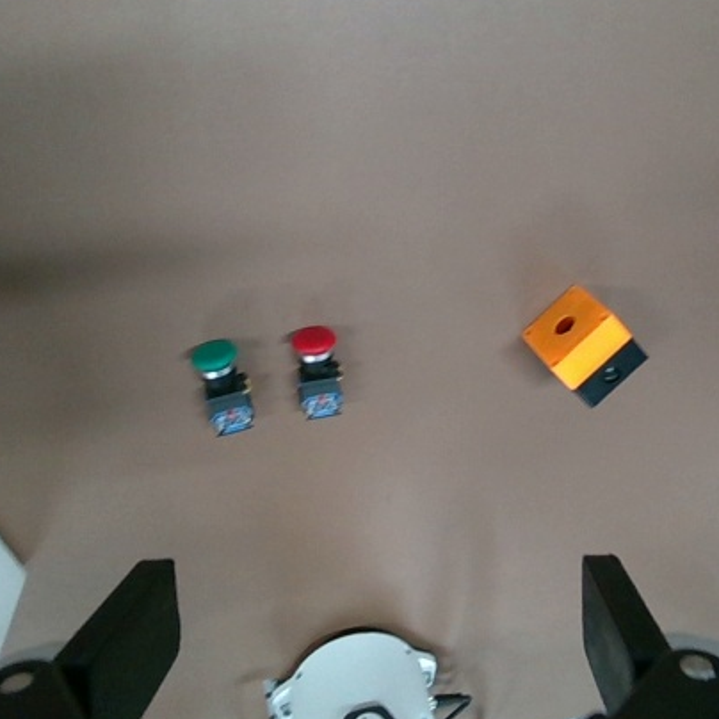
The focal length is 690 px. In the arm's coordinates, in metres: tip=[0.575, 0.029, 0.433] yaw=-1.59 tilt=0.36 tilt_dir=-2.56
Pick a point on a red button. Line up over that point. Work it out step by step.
Red button: pixel (312, 340)
Going straight down, the gripper lands at: (292, 179)
Gap right in the image ≈ 0.005 m
Gap up in the image ≈ -0.135 m
Image right, in the arm's axes = (cos(yaw), sin(yaw)) = (cos(-1.59), sin(-1.59)) = (-0.019, -1.000)
Image up, in the arm's axes = (-sin(yaw), cos(yaw)) = (1.000, -0.019)
Move = gap right × image right + gap up × image up = 0.005 × (-0.019, -1.000) + (-0.135) × (1.000, -0.019) = (-0.135, -0.002) m
Goal = tip + move = (0.575, 0.029) + (-0.135, -0.002) = (0.440, 0.027) m
Distance to move = √((-0.135)² + (-0.002)²) = 0.135 m
Lined up already (within 0.02 m)? 0.135 ≥ 0.02, so no
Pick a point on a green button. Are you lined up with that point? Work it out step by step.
Green button: pixel (218, 355)
Going straight down, the gripper lands at: (292, 179)
Gap right in the image ≈ -0.074 m
Gap up in the image ≈ -0.139 m
Image right, in the arm's axes = (cos(yaw), sin(yaw)) = (cos(-1.59), sin(-1.59)) = (-0.019, -1.000)
Image up, in the arm's axes = (-sin(yaw), cos(yaw)) = (1.000, -0.019)
Move = gap right × image right + gap up × image up = -0.074 × (-0.019, -1.000) + (-0.139) × (1.000, -0.019) = (-0.138, 0.077) m
Goal = tip + move = (0.575, 0.029) + (-0.138, 0.077) = (0.437, 0.106) m
Distance to move = √((-0.138)² + 0.077²) = 0.158 m
Lined up (within 0.02 m)? 0.158 ≥ 0.02, so no
